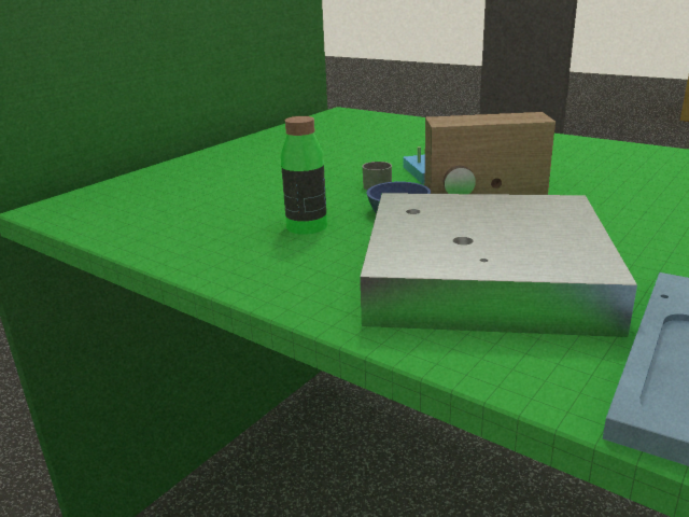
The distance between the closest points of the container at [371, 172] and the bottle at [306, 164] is 0.109 metres.
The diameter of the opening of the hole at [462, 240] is 0.018 metres.
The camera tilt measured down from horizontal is 25°.
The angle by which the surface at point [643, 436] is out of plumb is 0°.
